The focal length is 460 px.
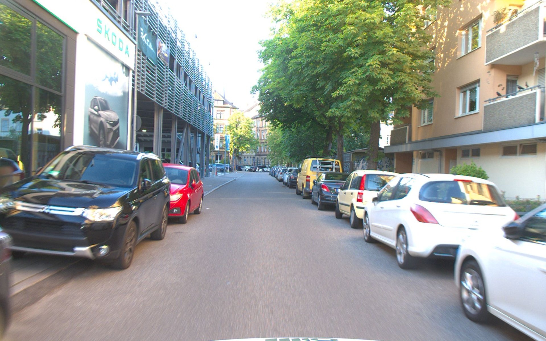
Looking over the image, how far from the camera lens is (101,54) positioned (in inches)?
581

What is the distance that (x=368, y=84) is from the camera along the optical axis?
1750 centimetres

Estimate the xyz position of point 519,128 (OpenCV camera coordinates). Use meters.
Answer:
(8.37, -1.29, 15.88)

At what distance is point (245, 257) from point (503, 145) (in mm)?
14678

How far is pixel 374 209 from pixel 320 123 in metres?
38.0

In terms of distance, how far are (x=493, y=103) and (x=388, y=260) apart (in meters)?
13.1

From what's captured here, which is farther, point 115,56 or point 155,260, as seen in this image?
point 115,56

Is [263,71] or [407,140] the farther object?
[263,71]

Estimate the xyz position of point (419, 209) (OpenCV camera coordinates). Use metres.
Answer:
(2.14, 0.59, 6.94)

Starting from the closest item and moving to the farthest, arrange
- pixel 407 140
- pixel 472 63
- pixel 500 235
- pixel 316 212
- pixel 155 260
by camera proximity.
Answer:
1. pixel 500 235
2. pixel 155 260
3. pixel 316 212
4. pixel 472 63
5. pixel 407 140

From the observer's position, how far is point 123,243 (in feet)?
20.3

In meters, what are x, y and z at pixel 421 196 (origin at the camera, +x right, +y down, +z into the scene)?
(2.27, 0.43, 7.23)

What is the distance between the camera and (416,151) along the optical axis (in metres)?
28.4

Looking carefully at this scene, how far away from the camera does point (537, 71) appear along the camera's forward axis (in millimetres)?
18169

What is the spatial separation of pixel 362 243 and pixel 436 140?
15.5m

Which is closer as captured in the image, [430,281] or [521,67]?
[430,281]

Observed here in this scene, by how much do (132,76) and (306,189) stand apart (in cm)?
933

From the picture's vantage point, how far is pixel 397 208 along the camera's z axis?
7.88 meters

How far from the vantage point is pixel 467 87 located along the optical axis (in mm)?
22013

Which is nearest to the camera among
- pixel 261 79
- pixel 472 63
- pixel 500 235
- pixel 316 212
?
pixel 500 235

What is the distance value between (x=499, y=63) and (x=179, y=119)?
2403cm

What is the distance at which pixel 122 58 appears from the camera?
16.4m

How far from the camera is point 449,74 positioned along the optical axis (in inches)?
928
